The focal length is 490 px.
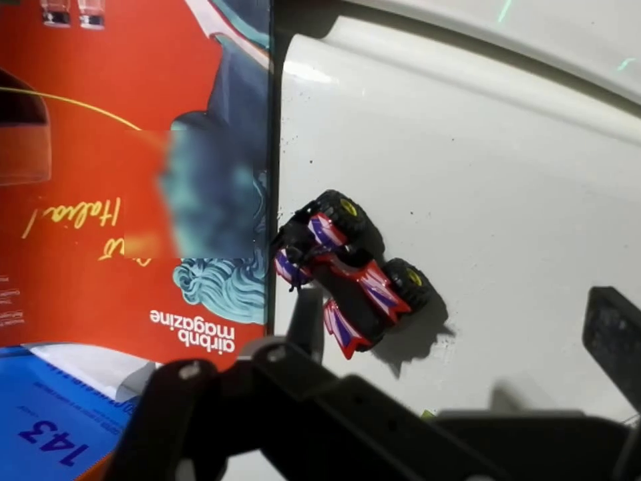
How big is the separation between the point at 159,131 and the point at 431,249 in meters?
0.18

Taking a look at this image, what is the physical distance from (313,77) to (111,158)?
0.14 metres

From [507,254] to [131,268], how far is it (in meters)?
0.24

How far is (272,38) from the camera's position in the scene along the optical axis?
27.2 cm

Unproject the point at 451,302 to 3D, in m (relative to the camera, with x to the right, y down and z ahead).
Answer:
(0.073, 0.034, 0.267)

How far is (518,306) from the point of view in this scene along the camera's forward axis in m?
0.25

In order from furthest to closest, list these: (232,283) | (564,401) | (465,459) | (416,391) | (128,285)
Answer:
(128,285) > (232,283) > (416,391) > (564,401) > (465,459)

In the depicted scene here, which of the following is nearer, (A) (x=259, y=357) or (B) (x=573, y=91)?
(A) (x=259, y=357)

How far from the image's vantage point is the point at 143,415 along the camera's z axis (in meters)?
0.10

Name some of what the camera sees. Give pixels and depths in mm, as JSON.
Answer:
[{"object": "toy car", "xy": [355, 280], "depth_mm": 245}, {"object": "counter", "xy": [535, 200], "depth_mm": 238}]

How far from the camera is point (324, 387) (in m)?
0.10

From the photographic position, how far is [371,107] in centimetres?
26.3

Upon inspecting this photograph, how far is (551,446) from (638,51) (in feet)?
0.72

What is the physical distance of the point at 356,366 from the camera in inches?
11.81

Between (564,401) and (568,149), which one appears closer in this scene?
(568,149)

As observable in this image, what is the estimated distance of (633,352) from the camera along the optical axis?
0.12 meters

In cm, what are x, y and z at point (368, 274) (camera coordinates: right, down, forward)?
(2.4, 1.7, 24.2)

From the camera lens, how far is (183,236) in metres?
0.32
